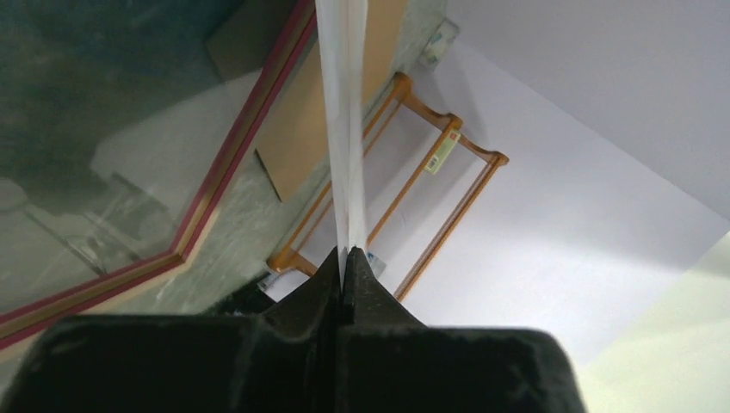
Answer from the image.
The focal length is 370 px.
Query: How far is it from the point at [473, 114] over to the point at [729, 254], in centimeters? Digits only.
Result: 72.1
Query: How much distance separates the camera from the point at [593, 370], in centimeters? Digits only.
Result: 99.5
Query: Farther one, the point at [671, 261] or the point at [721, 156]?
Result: point at [671, 261]
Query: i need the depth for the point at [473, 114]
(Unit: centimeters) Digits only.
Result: 96.9
